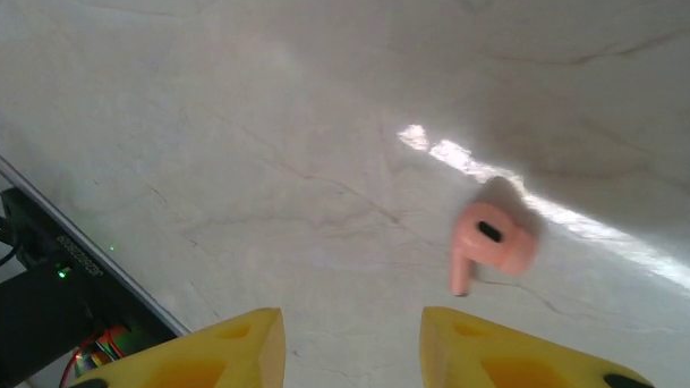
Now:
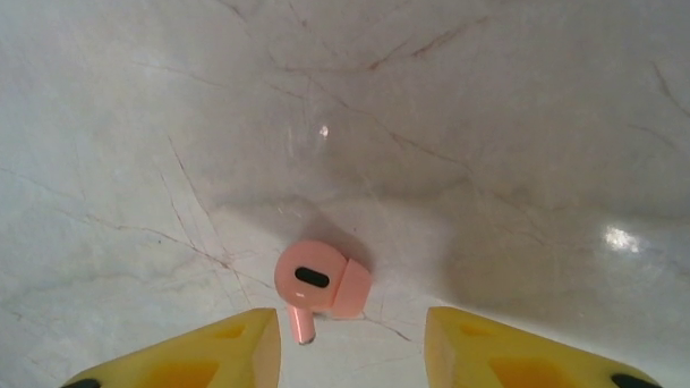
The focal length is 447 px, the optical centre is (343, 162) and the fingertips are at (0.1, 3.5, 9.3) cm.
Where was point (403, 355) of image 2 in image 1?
[549, 324]
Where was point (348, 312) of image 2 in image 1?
[514, 271]
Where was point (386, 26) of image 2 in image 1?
[600, 28]
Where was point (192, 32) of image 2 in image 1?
[421, 21]
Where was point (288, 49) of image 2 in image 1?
[504, 41]
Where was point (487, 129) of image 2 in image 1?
[678, 124]
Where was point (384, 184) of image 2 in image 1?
[565, 163]
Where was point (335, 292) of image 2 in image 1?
[507, 250]
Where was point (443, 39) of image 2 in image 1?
[653, 42]
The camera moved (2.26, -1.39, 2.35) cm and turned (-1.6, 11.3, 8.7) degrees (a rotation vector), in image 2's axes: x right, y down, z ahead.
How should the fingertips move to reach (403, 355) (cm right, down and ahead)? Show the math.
Match in image 1: (549, 324)
Lens distortion: small
Without the rotation = (549, 324) rotated by (1.6, -11.3, -8.7) degrees = (468, 275)
Shift in y = 275 - 355 = -80 px
Pixels from centre = 275 - 162 = 113 px
Depth = (focal length × move down - pixels from centre × move ahead) / shift = (447 × (-1.39) - 113 × 2.35) / (-80) = (-621.33 - 265.55) / (-80) = -886.88 / (-80) = 11.1 cm
Right of the camera = (x - centre x) × depth / focal length = (403 - 343) × 11.1 / 447 = 1.5 cm
Down from the camera = (y - centre y) × depth / focal length = (355 - 162) × 11.1 / 447 = 4.8 cm
Offset = (right, down, depth) - fingertips = (1.5, 4.8, 11.1) - (0.1, 3.5, 9.3) = (1.4, 1.3, 1.8) cm
If I closed now, would that point be between the fingertips? no
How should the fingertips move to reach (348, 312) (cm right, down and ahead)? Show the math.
Match in image 1: (514, 271)
Lens distortion: small
Without the rotation = (514, 271) rotated by (1.6, -11.3, -8.7) degrees = (431, 233)
Shift in x = 431 - 348 = 83 px
Pixels from centre = 431 - 343 = 88 px
Depth = (focal length × move right - pixels from centre × move ahead) / shift = (447 × 2.26 - 88 × 2.35) / 83 = (1010.22 - 206.8) / 83 = 803.42 / 83 = 9.7 cm
Right of the camera = (x - centre x) × depth / focal length = (348 - 343) × 9.7 / 447 = 0.1 cm
Down from the camera = (y - centre y) × depth / focal length = (312 - 162) × 9.7 / 447 = 3.3 cm
Offset = (right, down, depth) - fingertips = (0.1, 3.3, 9.7) - (0.1, 3.5, 9.3) = (0.0, -0.2, 0.4) cm
If I closed now, would that point be between the fingertips? yes
